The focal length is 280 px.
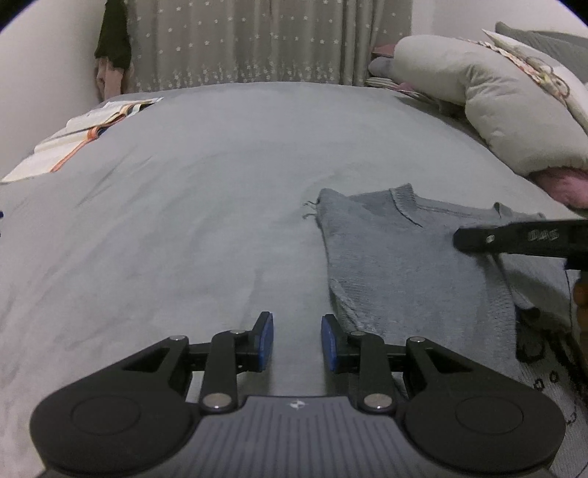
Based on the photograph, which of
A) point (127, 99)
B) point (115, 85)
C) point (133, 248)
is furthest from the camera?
point (115, 85)

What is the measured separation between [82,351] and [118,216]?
0.569ft

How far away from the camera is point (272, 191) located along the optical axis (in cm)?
29.8

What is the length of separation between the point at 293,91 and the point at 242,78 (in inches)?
50.36

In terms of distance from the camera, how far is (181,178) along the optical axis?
12.73 inches

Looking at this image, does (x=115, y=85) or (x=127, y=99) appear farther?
(x=115, y=85)

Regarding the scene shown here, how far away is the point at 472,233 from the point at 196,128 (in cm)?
52.4

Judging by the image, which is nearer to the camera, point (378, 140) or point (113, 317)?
point (113, 317)

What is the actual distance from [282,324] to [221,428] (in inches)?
4.86

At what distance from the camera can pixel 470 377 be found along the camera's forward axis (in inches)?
2.41

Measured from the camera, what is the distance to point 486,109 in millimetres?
488

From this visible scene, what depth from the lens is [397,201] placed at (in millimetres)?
268

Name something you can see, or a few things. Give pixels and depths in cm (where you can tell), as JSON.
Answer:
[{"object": "white patterned cloth", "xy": [551, 379]}, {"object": "grey bed", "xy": [206, 206], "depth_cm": 27.3}, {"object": "open book", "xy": [81, 136], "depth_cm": 53.5}, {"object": "grey-blue knit sweater", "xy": [397, 257], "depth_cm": 20.3}, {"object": "star-patterned curtain", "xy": [239, 40], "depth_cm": 155.2}]

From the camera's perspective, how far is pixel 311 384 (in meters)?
0.142

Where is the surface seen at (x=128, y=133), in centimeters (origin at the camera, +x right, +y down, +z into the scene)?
(-41.1, -29.6, 52.6)

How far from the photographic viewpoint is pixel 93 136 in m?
0.546

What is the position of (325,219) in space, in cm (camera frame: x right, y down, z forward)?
(2.5, -3.1, 23.4)

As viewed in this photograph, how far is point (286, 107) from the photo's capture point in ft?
2.057
